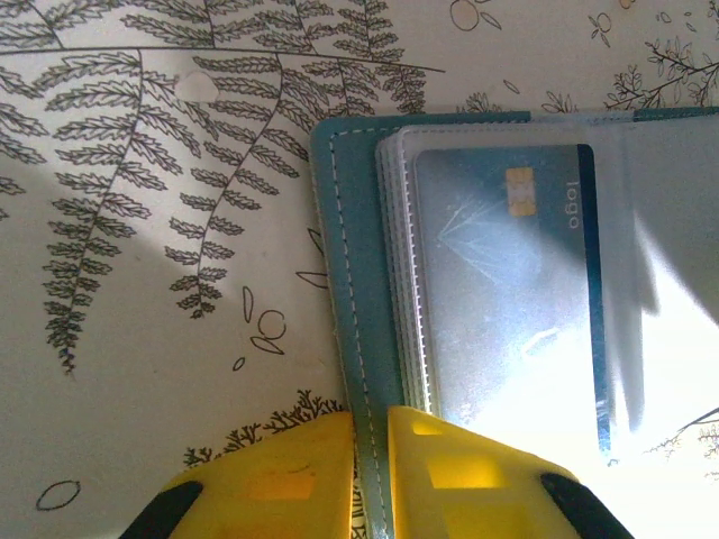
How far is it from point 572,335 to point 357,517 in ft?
0.220

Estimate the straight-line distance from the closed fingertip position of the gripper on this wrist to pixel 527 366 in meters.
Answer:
0.040

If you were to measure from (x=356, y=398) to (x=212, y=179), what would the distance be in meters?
0.053

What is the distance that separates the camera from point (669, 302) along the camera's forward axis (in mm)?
128

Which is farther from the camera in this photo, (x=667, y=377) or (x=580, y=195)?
(x=667, y=377)

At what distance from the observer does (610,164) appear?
0.371ft

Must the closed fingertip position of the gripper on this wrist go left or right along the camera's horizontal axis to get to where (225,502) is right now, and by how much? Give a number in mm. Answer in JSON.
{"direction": "left", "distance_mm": 21}

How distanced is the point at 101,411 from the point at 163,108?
5.5 cm

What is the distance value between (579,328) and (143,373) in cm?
9.9

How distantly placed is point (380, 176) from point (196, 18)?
4.5 centimetres

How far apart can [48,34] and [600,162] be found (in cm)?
11.9

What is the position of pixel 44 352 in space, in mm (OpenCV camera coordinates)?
(-53, 14, 72)

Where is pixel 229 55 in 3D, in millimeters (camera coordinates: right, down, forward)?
(-26, -41, 83)

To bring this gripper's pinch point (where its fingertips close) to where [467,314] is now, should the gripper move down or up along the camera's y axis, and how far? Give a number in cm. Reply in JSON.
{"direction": "up", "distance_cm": 2.5}

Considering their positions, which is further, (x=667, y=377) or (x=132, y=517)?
(x=667, y=377)

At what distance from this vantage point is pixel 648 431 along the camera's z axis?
4.98 inches

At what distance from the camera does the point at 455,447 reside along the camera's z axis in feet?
0.239

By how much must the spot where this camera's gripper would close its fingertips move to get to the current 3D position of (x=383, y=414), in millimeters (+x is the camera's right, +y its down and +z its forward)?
(3, -3, 1)

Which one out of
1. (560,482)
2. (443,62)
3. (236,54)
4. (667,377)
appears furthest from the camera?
(667,377)

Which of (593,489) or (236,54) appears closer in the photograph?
(236,54)

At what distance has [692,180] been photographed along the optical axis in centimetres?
13.2

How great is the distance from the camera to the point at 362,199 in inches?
3.54

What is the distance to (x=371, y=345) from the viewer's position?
0.093 m

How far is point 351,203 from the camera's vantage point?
0.293 feet

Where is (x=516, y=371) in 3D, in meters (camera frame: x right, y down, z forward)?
(0.036, 0.023, 0.101)

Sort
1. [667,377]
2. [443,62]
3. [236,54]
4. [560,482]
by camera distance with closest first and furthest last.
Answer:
[560,482], [236,54], [443,62], [667,377]

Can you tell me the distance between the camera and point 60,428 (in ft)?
0.240
